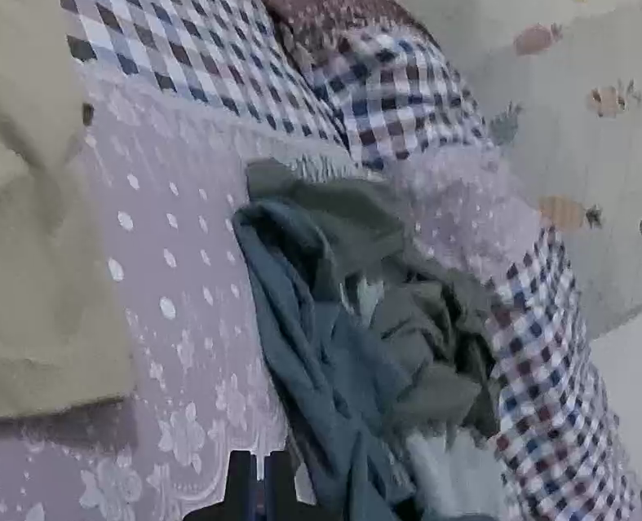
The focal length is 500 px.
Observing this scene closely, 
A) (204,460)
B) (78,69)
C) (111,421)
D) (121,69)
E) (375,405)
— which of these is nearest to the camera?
(111,421)

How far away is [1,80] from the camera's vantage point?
14.7 centimetres

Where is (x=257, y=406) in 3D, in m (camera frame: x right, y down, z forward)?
(-0.031, 0.072, 0.239)

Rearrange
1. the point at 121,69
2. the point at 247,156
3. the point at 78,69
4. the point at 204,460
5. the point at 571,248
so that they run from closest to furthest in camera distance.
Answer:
the point at 204,460
the point at 78,69
the point at 121,69
the point at 247,156
the point at 571,248

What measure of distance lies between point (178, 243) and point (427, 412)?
0.26m

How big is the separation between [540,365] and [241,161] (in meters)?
0.64

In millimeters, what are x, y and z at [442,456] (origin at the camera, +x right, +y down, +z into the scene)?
(114, 173, 421)

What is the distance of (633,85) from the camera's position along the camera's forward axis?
1.10 metres

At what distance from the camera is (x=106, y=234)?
19.1cm

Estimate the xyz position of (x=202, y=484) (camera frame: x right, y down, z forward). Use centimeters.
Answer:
(-4.5, 8.6, 17.6)

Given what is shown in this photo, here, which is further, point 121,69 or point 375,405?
point 375,405

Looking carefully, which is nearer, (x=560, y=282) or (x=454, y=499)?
(x=454, y=499)

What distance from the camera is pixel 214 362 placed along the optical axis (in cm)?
22.0

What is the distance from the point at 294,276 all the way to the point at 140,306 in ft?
0.53

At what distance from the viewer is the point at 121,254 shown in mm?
193

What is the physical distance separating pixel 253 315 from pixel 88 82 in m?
0.16

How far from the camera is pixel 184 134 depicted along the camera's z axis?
321 millimetres

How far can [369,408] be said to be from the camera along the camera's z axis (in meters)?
0.33

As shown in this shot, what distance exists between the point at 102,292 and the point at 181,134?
188 mm

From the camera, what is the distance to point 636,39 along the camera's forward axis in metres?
1.08

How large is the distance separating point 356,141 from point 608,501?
0.83 metres

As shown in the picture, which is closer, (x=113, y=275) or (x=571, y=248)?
(x=113, y=275)

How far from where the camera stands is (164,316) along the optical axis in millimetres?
201
